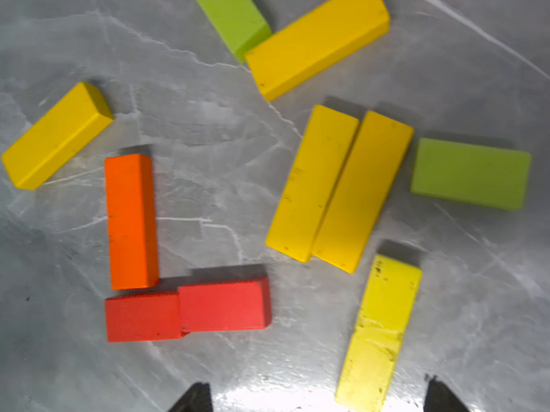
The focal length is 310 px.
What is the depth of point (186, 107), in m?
0.228
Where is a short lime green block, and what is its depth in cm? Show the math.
Location: (470, 173)
Edges: (466, 202), (475, 145)
Size in pixels = sqrt((475 - 466)^2 + (202 - 145)^2) = 58 px
True size ≈ 3.1 cm
Distance from the camera = focal length * true size / size in pixels = 310 * 3.1 / 58 = 16.6 cm
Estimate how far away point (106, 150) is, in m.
0.241
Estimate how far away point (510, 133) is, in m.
0.186
